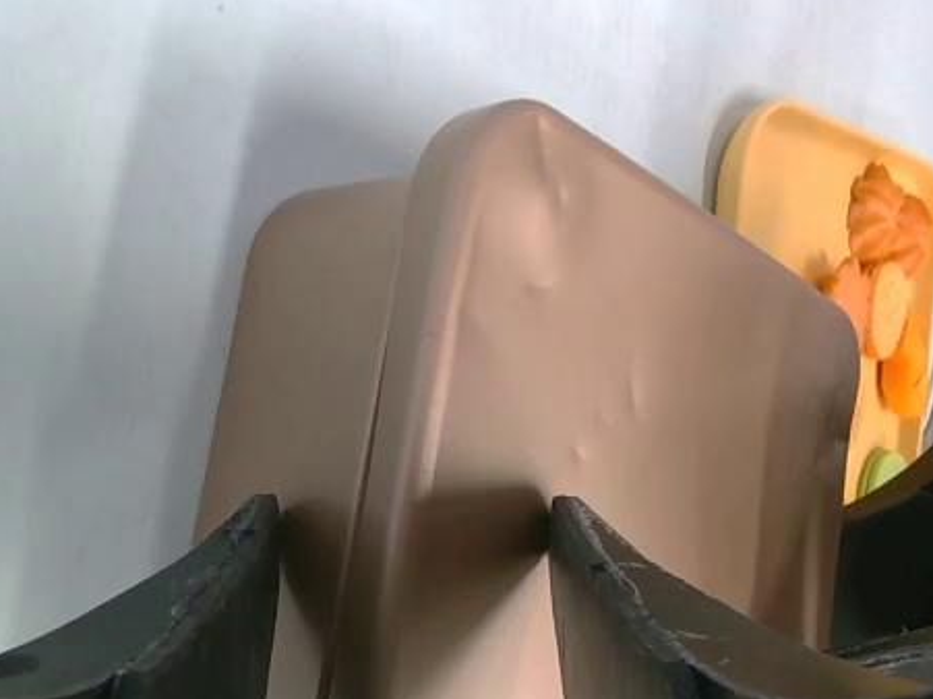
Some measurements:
Hey, is the yellow tray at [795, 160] within 10 centimeters of your fingertips right now? no
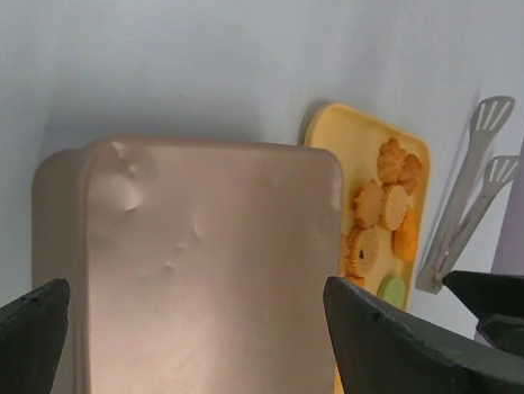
Hey, is the yellow tray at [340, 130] within 52 centimeters of your fingertips right now? yes
